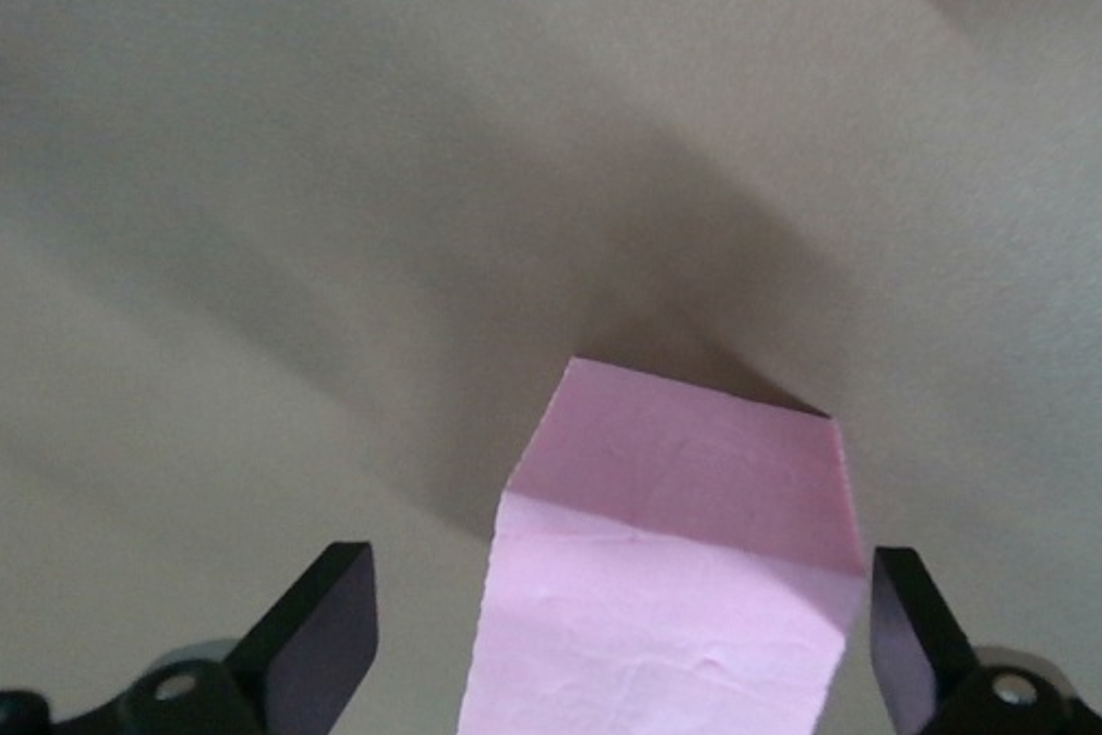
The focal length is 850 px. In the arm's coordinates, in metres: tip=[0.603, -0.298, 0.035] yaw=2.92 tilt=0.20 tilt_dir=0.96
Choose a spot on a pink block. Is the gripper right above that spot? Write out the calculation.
Pink block: pixel (676, 582)
Where the gripper would land: (622, 594)
Offset right in the image ≈ 0.012 m
Offset up in the image ≈ 0.018 m
Image right, in the arm's axes = (cos(yaw), sin(yaw)) = (cos(2.92), sin(2.92)) = (-0.976, 0.220)
Image up, in the arm's axes = (-sin(yaw), cos(yaw)) = (-0.220, -0.976)
Move = offset right × image right + offset up × image up = 0.012 × (-0.976, 0.220) + 0.018 × (-0.220, -0.976) = (-0.016, -0.015) m
Target = tip + move = (0.603, -0.298) + (-0.016, -0.015) = (0.587, -0.313) m
Distance to move = √((-0.016)² + (-0.015)²) = 0.022 m
Lined up (within 0.02 m)? 0.022 ≥ 0.02, so no
